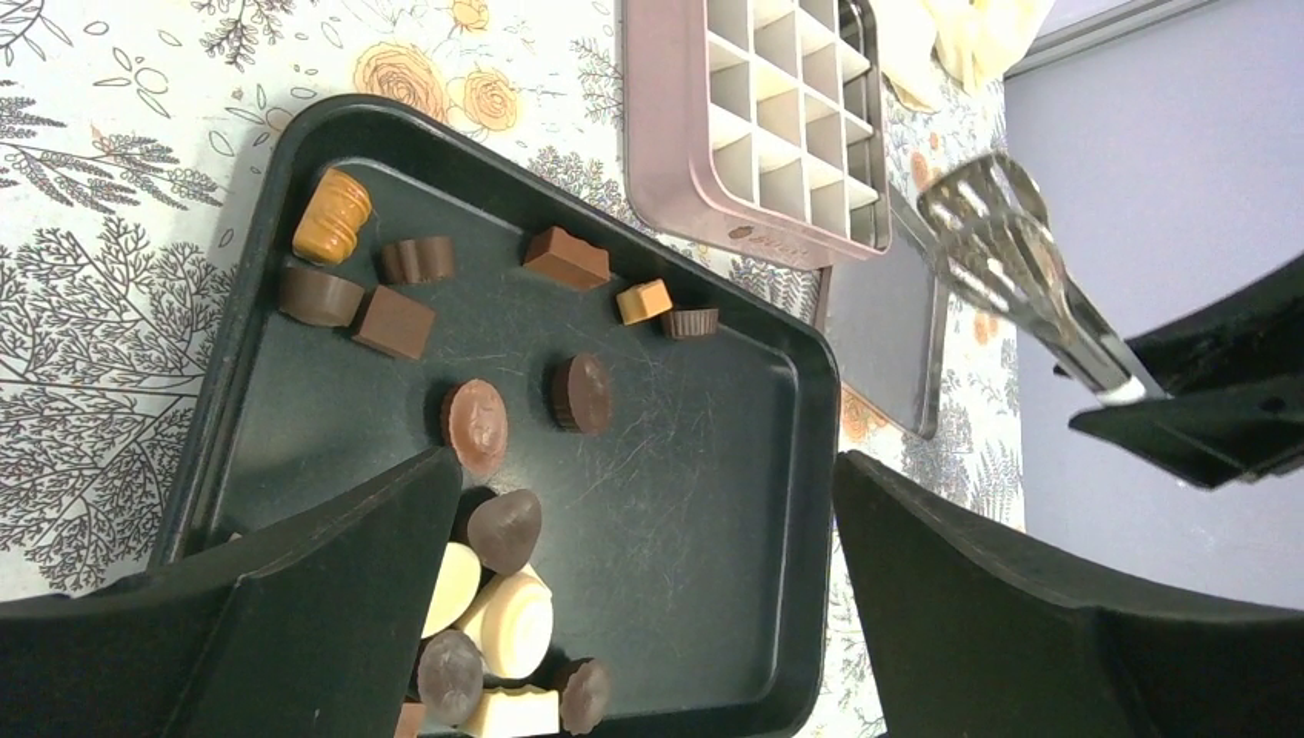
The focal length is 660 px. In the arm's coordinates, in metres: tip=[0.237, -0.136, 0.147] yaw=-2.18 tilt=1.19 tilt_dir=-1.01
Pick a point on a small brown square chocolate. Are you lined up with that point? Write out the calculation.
Small brown square chocolate: pixel (395, 323)
Going straight down, the gripper lands at: (393, 466)
Error right in the picture ~ -0.010 m
Error up in the picture ~ 0.051 m
Picture right, in the arm's axes = (cos(yaw), sin(yaw)) = (cos(-2.18), sin(-2.18)) = (-0.572, -0.820)
Picture up, in the arm's axes = (-sin(yaw), cos(yaw)) = (0.820, -0.572)
Move = error right * picture right + error up * picture up = -0.010 * (-0.572, -0.820) + 0.051 * (0.820, -0.572) = (0.048, -0.021) m
New position = tip + move = (0.237, -0.136) + (0.048, -0.021) = (0.285, -0.157) m
Distance to move = sqrt(0.048**2 + (-0.021)**2) = 0.052 m
Lined up (within 0.02 m)? 0.052 >= 0.02, so no
